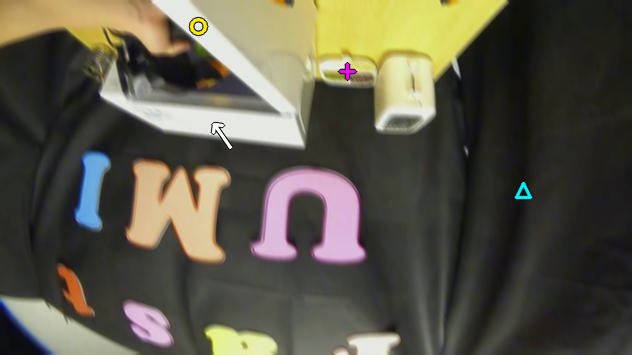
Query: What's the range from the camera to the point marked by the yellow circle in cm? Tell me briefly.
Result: Looks like 19 cm.
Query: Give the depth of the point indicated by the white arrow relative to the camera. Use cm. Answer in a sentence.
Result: That's 56 cm.
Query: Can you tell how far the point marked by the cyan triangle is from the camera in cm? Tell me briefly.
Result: Maybe 57 cm.
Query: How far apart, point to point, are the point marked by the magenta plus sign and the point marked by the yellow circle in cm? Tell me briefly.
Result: Approximately 55 cm.
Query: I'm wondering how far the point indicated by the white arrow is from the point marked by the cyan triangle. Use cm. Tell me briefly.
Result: Best guess: 73 cm.
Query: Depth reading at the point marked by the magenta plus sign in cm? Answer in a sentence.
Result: I'd say 68 cm.
